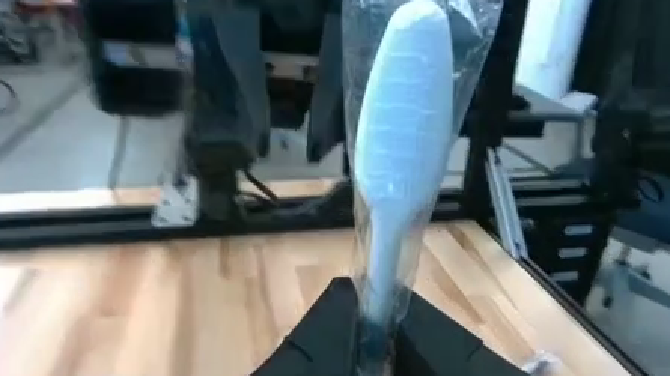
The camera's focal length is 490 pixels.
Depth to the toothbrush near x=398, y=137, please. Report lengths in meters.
0.084 meters
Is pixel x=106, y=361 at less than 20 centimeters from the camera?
nope
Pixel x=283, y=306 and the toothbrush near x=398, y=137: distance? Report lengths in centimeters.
45.6 centimeters
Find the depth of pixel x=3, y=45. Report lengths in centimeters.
406.6 centimeters
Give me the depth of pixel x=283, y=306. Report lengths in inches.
20.3 inches
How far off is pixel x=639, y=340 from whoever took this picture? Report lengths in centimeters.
157.8 centimeters
